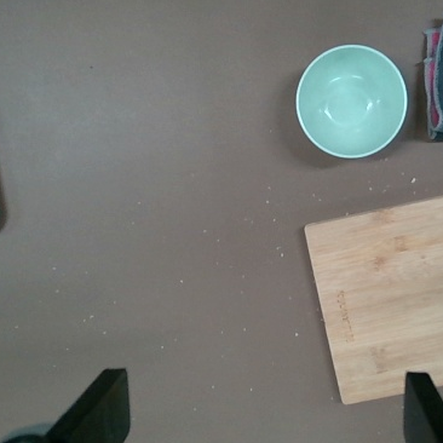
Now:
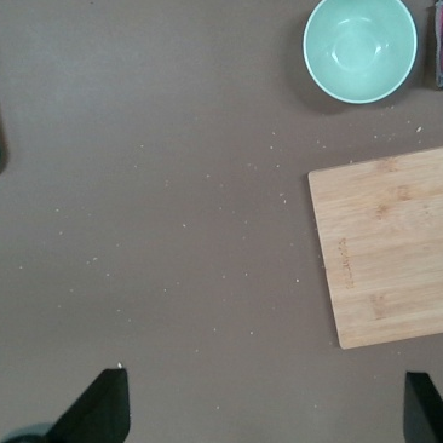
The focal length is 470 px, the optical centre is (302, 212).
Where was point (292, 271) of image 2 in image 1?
[291, 325]
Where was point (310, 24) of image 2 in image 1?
[302, 83]
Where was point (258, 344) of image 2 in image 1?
[258, 401]
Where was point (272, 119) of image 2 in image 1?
[268, 174]
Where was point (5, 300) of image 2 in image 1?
[0, 361]
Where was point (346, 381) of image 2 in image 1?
[349, 438]
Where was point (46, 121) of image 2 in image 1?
[45, 181]
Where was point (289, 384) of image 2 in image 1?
[291, 442]
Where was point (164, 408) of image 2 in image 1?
out of view
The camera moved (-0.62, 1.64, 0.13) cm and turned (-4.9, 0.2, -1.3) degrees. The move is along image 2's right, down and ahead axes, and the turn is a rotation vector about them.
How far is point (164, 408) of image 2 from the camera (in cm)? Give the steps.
Same point in image 1: out of view, so can't triangulate
Estimated depth: about 65.3 cm
